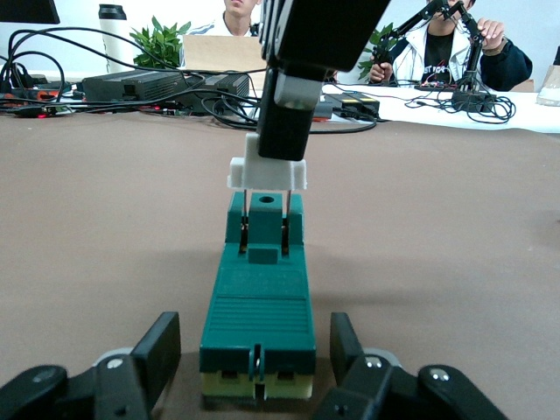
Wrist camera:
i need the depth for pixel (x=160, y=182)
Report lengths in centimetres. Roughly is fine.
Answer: Roughly 33 cm
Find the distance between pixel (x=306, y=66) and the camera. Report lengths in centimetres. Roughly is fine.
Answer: Roughly 14 cm
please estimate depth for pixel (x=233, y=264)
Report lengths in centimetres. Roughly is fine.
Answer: Roughly 17 cm
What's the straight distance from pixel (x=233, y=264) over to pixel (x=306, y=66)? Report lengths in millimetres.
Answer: Roughly 95 mm
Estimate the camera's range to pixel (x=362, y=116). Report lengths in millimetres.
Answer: Roughly 636 mm
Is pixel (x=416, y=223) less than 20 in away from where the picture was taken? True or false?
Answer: True
